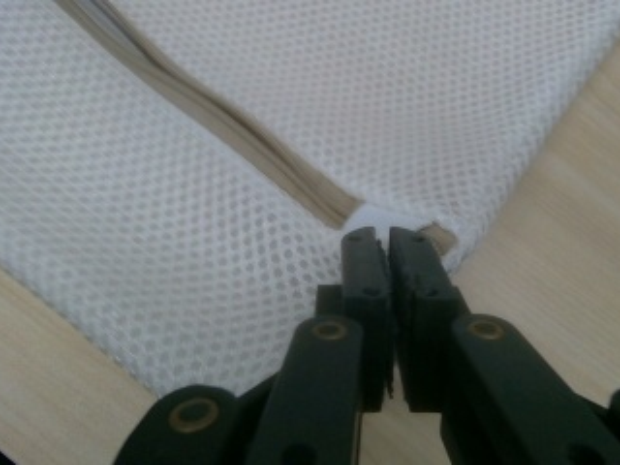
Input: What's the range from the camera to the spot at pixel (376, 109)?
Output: Close to 0.166 m.
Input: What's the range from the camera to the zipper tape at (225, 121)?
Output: Close to 0.164 m.
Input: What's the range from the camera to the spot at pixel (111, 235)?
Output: Close to 0.139 m.
